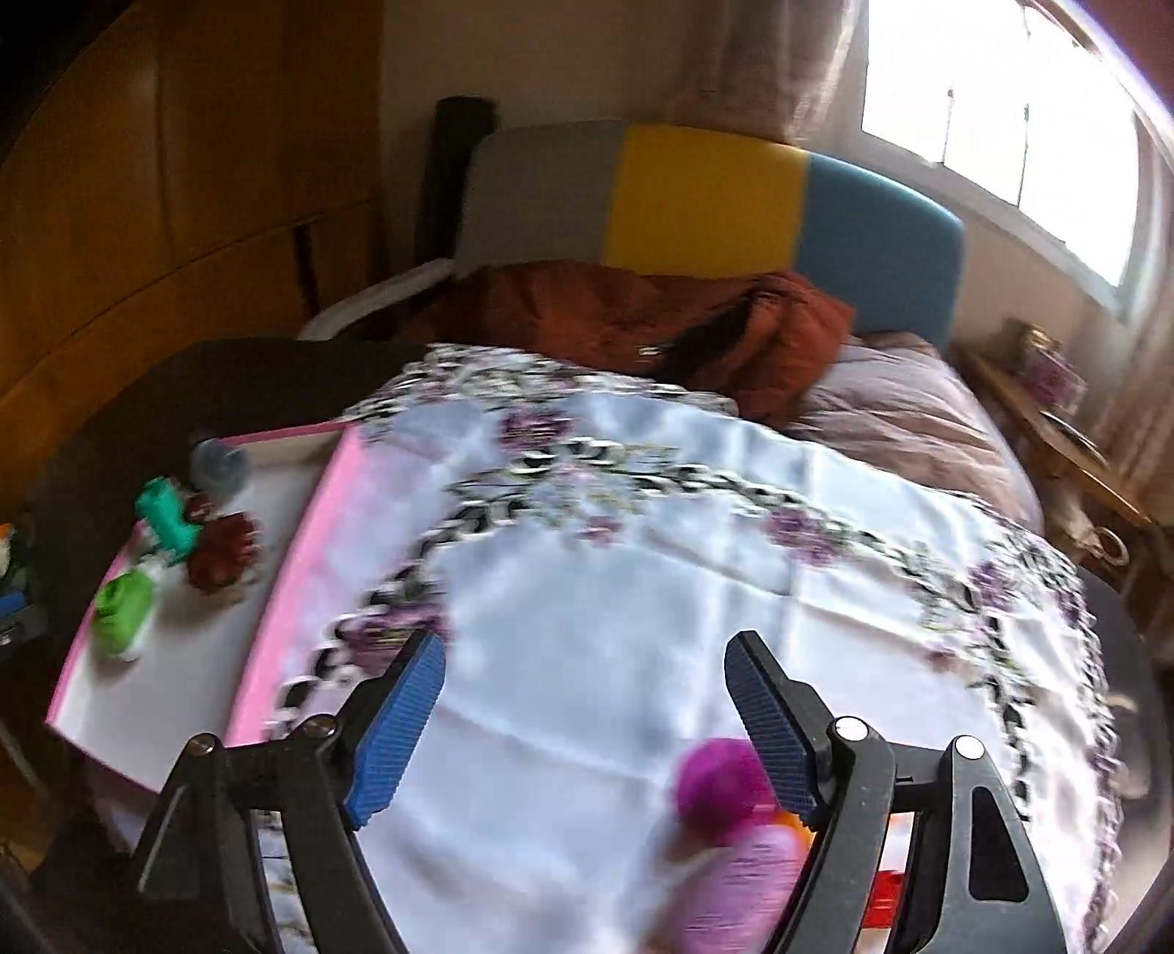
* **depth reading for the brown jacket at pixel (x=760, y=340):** 0.55 meters
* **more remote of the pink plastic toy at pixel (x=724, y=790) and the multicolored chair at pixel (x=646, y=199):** the multicolored chair
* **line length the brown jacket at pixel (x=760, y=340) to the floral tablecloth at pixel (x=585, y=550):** 0.44 meters
